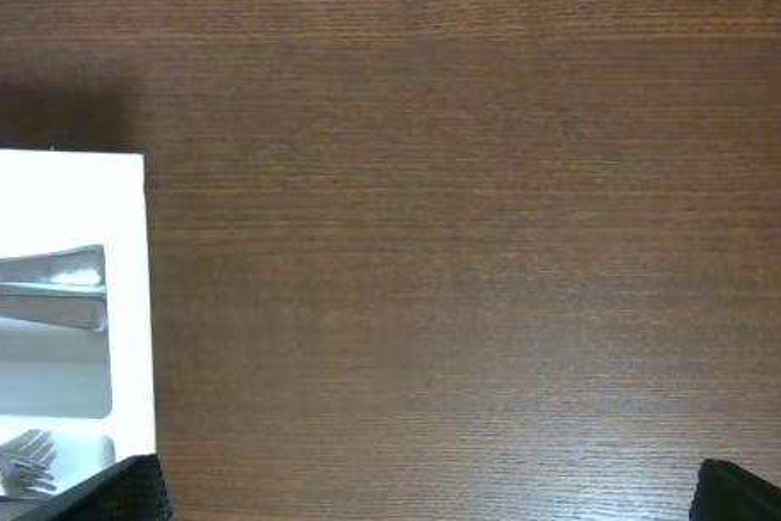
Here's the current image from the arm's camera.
The off-center distance of the fork at (x=4, y=477) from the gripper centerline is 22.3 cm to the left.
The forward offset of the fork at (x=4, y=477) from the gripper's fingertips along the gripper's pointing direction is 14.6 cm.
